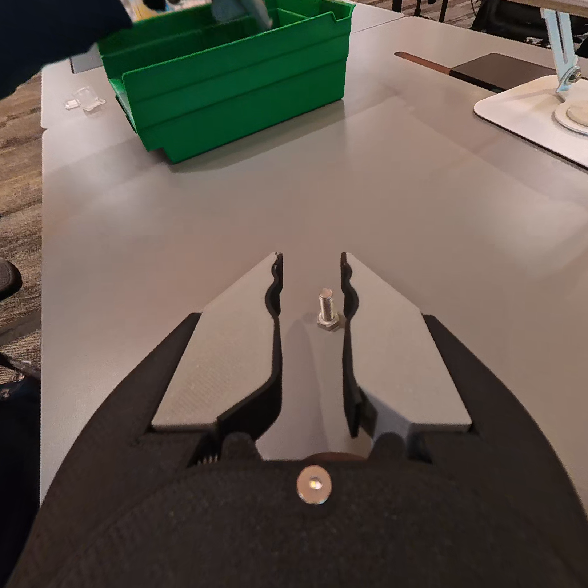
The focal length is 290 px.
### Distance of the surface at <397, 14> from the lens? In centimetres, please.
Maybe 62.2cm.

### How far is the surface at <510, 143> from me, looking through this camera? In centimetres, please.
30.7cm from the camera.

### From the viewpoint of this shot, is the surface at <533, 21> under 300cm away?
yes

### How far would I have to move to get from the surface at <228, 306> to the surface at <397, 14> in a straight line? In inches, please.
About 33.9in apart.

